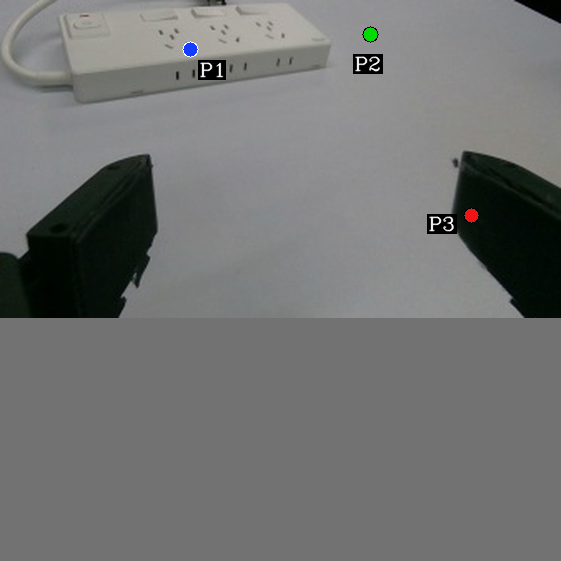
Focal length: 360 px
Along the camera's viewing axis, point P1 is eleven inches out.
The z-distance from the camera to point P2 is sixteen inches.
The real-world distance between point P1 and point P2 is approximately nine inches.
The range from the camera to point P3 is four inches.
